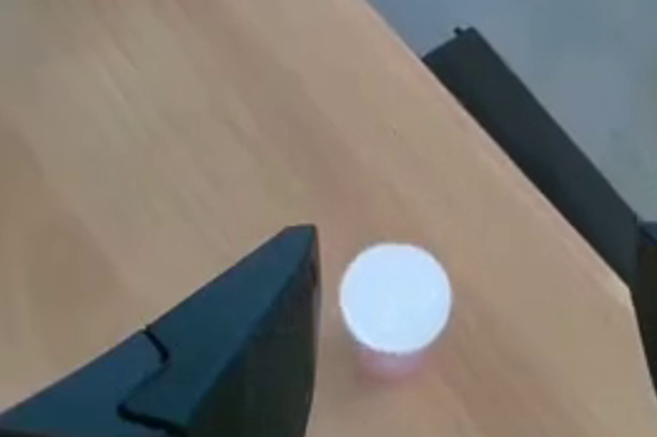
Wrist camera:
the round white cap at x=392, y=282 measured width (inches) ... 1
